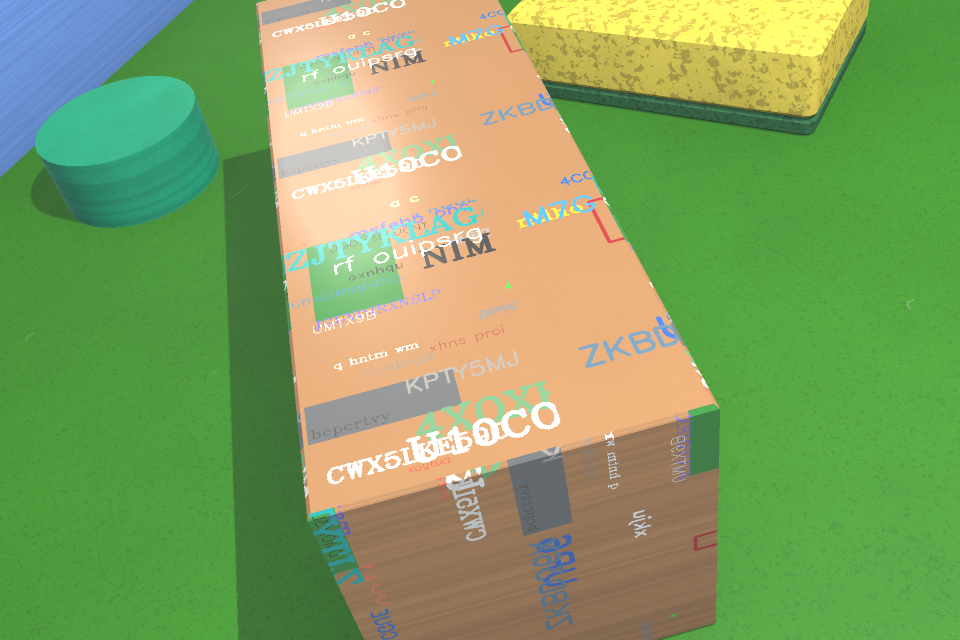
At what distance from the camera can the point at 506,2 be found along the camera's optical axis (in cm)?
43.0

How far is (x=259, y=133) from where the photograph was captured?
38.2 centimetres

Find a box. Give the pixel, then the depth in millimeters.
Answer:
[475, 342], 177 millimeters

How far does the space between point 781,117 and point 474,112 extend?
0.452 ft

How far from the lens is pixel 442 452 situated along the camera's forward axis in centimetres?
16.0

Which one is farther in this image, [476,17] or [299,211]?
[476,17]

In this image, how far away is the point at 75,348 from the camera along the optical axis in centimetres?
30.5

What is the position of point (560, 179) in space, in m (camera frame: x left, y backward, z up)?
(-0.017, -0.209, 0.030)

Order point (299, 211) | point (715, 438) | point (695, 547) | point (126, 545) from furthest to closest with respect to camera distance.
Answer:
point (126, 545) → point (299, 211) → point (695, 547) → point (715, 438)

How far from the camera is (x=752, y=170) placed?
31.6 cm

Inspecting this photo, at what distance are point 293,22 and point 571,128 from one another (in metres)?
0.110

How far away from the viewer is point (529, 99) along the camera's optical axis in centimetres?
23.4

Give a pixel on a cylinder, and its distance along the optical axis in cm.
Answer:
[129,151], 33.4 cm

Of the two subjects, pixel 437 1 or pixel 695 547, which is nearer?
pixel 695 547

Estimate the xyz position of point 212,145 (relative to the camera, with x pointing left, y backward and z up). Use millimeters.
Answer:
(100, -365, 65)

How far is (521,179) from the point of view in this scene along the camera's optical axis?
0.694 ft

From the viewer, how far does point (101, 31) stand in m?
0.429

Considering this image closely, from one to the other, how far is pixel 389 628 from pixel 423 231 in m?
0.079

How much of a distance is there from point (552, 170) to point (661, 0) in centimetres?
16.0
